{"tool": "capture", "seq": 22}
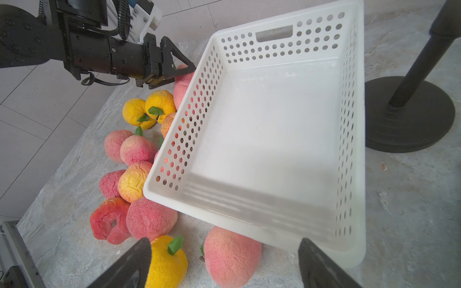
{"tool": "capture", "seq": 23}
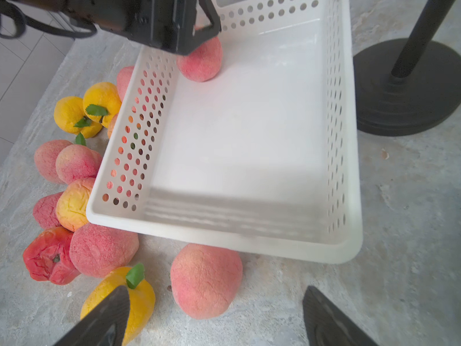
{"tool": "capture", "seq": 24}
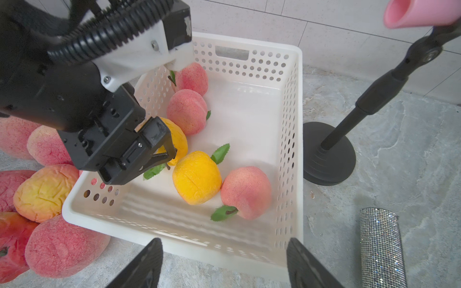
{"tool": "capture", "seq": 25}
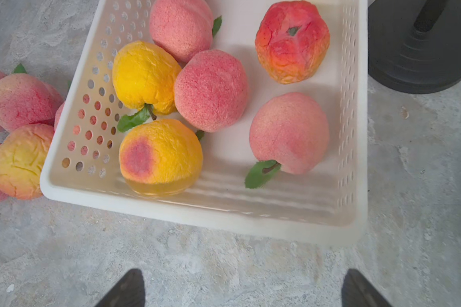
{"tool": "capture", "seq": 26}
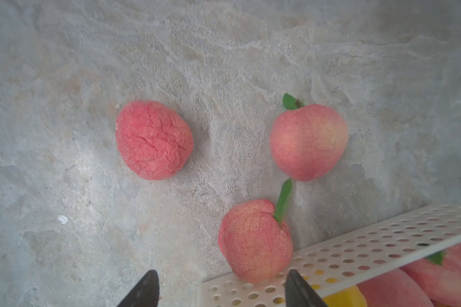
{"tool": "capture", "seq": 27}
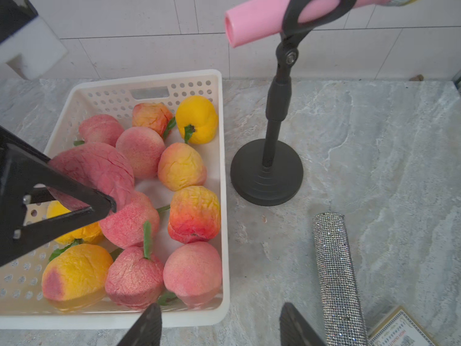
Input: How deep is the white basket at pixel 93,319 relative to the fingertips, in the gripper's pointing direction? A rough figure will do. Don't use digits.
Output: Six centimetres
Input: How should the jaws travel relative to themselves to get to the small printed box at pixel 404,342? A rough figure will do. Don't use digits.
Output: Nineteen centimetres to the right / fourteen centimetres down / six centimetres forward
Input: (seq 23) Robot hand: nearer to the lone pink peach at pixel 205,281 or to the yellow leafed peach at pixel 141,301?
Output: The lone pink peach
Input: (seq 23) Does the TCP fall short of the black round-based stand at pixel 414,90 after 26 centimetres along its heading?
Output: No
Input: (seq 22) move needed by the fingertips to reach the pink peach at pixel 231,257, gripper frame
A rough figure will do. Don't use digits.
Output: One centimetre to the right / nine centimetres down / five centimetres forward
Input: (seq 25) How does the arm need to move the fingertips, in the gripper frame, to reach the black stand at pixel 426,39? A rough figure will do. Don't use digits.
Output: Eighteen centimetres to the right / four centimetres up / twenty-one centimetres forward
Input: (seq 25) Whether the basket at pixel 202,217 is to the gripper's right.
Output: No
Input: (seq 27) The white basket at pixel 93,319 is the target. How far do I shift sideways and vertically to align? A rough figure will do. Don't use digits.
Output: Twelve centimetres to the left / nine centimetres down
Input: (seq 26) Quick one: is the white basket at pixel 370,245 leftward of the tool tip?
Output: No
